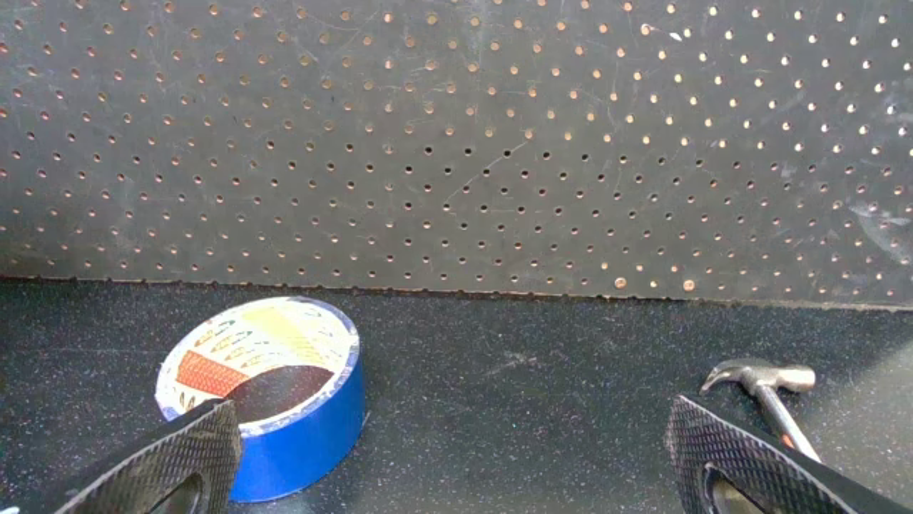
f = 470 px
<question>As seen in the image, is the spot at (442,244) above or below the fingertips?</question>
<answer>above</answer>
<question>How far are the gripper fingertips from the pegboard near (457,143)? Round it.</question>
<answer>23 cm</answer>
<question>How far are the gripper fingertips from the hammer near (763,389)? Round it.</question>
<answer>24 cm</answer>
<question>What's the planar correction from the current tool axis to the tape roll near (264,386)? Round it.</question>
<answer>left: 11 cm and down: 12 cm</answer>
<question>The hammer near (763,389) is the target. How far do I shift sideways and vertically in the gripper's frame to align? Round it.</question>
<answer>right: 17 cm and down: 12 cm</answer>
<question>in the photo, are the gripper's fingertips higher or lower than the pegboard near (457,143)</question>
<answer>lower</answer>
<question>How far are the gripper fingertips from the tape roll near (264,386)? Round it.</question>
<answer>21 cm</answer>
